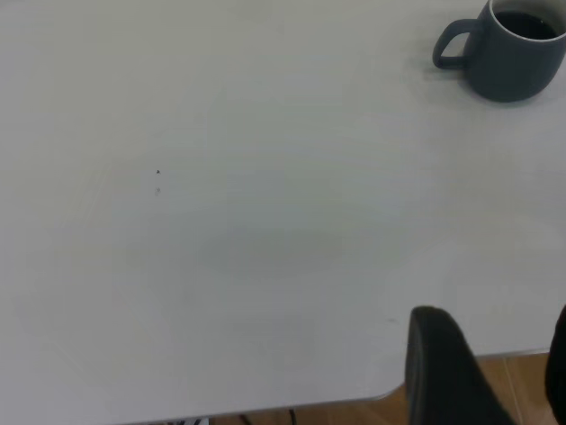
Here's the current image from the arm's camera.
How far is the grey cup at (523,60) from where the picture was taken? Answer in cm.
~52 cm
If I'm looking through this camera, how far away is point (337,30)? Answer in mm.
~620 mm
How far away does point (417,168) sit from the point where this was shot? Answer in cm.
~54 cm
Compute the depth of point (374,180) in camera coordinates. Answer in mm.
~536 mm
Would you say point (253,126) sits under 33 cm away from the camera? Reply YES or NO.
NO
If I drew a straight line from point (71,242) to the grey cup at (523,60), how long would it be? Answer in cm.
~45 cm
